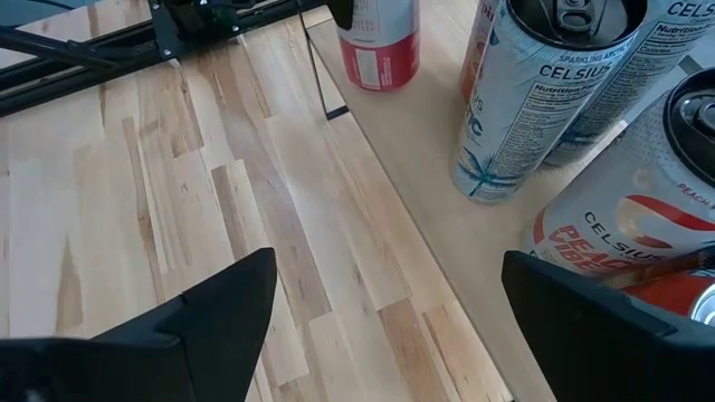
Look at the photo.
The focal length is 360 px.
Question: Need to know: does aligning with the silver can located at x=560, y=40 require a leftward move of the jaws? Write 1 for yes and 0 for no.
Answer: 0

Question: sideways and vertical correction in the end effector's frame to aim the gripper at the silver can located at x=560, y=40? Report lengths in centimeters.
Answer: 6.6 cm right, 6.5 cm up

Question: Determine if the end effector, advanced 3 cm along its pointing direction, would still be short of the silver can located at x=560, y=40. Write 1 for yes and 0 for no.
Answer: 1

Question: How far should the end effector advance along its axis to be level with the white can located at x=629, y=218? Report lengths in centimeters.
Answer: 4.1 cm

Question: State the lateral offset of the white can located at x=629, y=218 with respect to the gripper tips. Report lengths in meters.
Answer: 0.099 m right

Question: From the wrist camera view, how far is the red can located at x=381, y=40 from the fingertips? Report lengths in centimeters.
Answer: 20.8 cm

